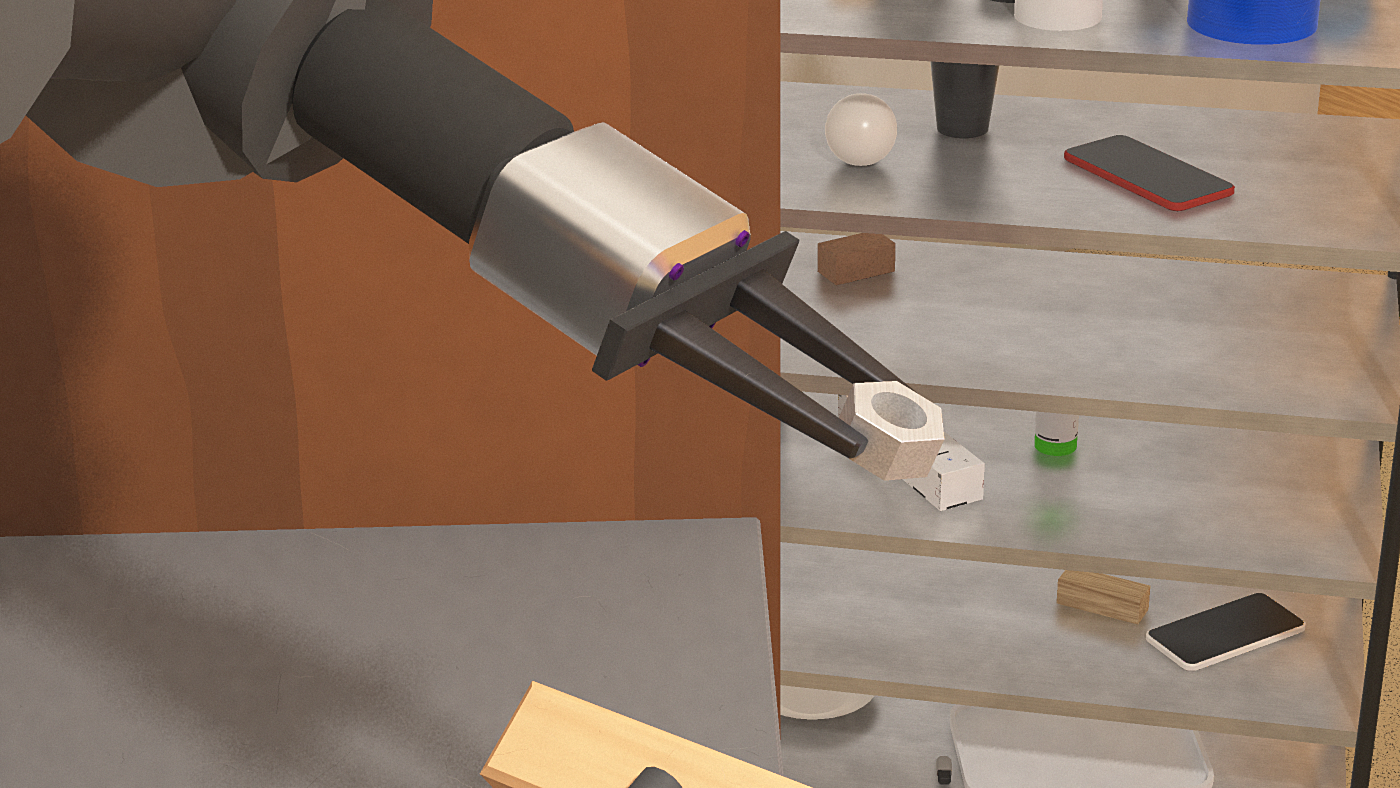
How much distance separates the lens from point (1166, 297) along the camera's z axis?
2.440 metres

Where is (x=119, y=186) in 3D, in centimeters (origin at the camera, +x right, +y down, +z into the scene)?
(-26.5, -9.5, 113.9)

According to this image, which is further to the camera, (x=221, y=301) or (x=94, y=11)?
(x=221, y=301)

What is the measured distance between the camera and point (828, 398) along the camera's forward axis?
2.616m

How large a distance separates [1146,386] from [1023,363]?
11.7 centimetres

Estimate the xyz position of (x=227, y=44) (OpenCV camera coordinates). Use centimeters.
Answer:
(-13.6, -10.0, 71.8)

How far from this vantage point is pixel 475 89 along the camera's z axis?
716 millimetres

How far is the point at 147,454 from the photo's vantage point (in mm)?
1203

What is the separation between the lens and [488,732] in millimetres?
1070

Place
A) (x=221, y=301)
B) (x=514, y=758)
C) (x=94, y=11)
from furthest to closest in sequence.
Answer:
(x=221, y=301), (x=94, y=11), (x=514, y=758)

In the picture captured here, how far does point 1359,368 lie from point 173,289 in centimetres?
142.0

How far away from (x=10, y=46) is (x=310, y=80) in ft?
0.666

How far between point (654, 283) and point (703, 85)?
457mm

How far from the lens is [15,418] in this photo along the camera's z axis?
1.192 metres

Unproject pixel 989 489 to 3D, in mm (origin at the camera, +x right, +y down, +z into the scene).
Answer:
(283, 93, 2442)

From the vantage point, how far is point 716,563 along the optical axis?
3.905 ft

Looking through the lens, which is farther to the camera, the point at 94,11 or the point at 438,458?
the point at 438,458

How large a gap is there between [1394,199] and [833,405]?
0.636 meters

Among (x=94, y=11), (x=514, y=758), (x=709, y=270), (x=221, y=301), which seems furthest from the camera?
(x=221, y=301)

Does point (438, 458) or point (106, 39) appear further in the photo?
point (438, 458)

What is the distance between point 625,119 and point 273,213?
0.168 meters

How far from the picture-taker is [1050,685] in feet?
7.976

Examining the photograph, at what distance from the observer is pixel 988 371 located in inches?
90.74
